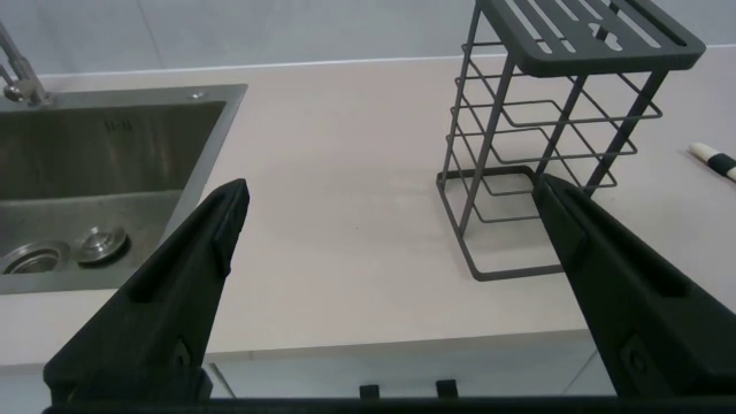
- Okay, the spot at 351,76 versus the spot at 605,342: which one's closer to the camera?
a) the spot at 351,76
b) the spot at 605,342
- b)
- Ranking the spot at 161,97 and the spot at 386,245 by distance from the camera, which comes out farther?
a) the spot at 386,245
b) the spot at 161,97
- b)
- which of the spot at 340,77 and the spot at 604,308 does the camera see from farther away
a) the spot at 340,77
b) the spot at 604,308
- a)
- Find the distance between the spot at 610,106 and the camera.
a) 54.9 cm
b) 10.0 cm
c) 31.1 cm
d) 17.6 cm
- a)
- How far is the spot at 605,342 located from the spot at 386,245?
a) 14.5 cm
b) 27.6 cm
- b)
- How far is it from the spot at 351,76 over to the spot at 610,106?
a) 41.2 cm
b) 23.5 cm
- a)
